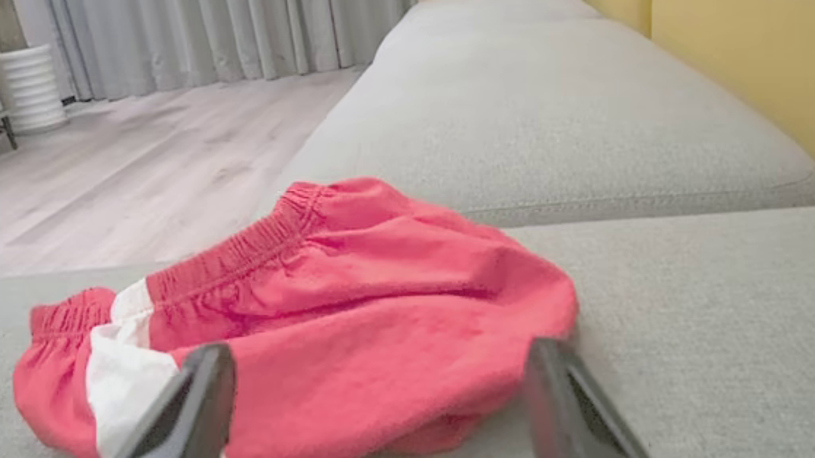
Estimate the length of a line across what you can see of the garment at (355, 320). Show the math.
True span: about 22.2 cm
Edge pixels: (18, 404), (558, 270)
Span in pixels = sqrt((558 - 18)^2 + (404 - 270)^2) = 556 px
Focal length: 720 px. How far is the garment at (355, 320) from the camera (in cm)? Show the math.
Depth = focal length * true span / span in pixels = 720 * 22.2 / 556 = 28.7 cm
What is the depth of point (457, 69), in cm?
106.4
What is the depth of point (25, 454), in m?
0.308
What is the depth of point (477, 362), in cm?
25.6
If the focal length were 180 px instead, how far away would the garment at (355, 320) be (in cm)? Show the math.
Depth = focal length * true span / span in pixels = 180 * 22.2 / 556 = 7.2 cm
